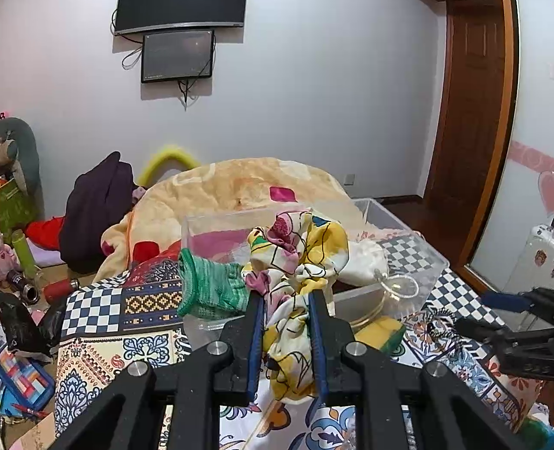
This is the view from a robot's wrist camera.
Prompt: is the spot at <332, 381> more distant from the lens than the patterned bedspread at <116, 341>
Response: No.

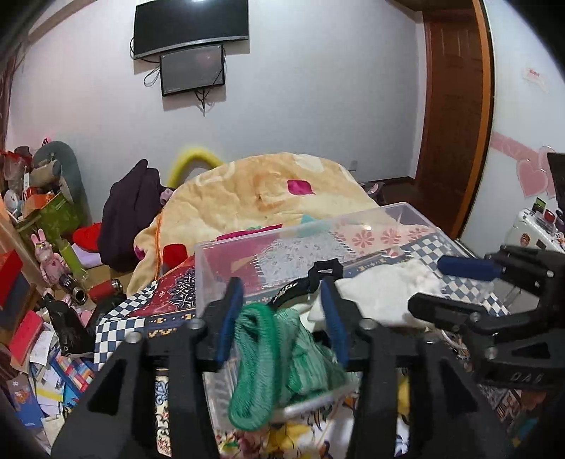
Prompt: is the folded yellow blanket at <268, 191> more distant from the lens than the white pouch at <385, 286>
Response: Yes.

